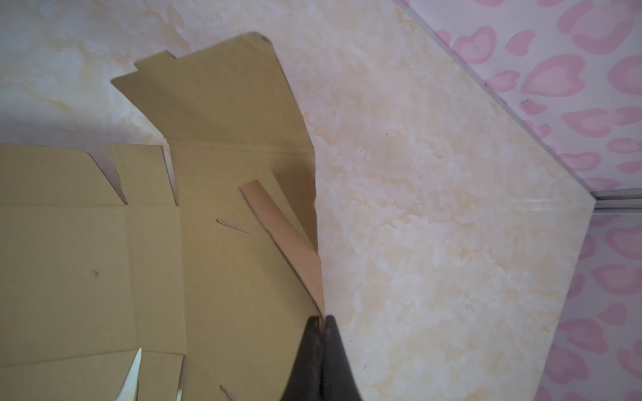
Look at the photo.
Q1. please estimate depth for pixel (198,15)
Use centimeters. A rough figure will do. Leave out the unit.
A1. 26

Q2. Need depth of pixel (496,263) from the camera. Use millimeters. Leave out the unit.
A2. 368

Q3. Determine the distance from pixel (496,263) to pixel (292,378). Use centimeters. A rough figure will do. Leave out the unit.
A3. 43

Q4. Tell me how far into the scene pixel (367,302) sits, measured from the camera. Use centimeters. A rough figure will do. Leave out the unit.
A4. 30

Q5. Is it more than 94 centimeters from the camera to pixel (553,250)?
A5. No.

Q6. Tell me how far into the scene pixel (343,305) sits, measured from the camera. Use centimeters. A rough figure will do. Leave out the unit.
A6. 29

